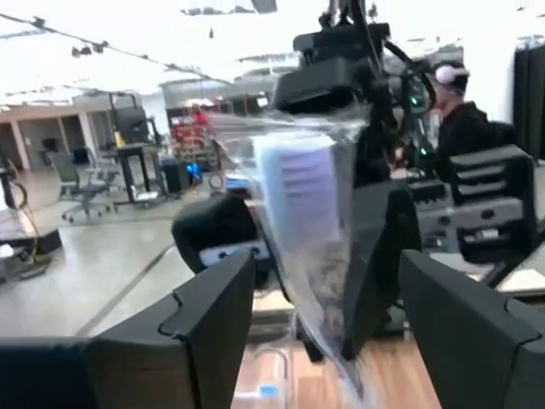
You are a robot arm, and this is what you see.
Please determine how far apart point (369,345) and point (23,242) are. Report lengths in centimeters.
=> 431 cm.
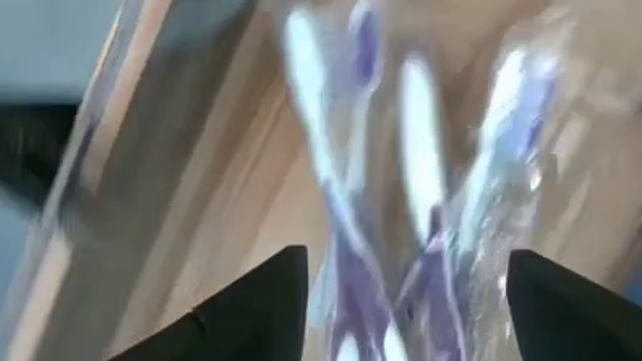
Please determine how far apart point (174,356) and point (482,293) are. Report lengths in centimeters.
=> 14 cm.
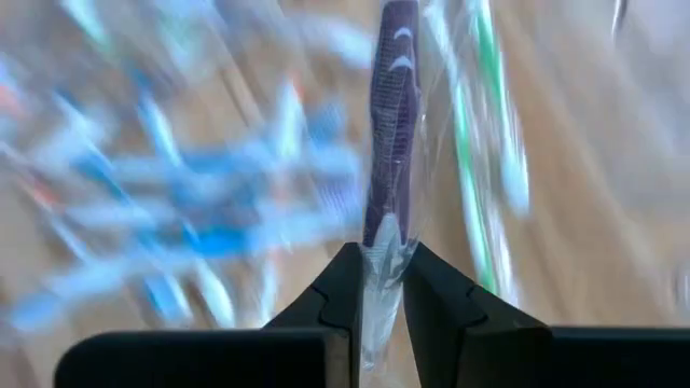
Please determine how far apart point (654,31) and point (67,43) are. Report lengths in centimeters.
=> 38 cm.
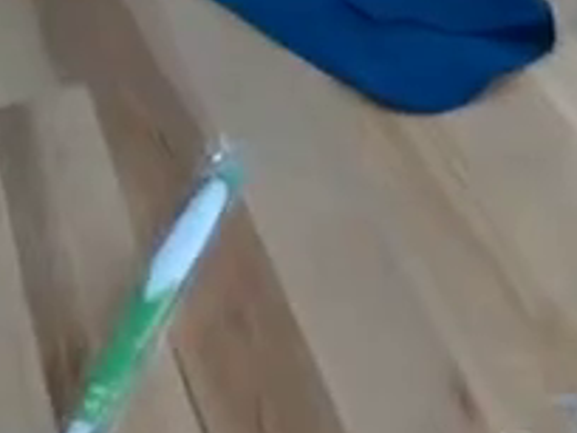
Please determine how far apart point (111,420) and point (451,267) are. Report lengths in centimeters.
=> 13 cm.
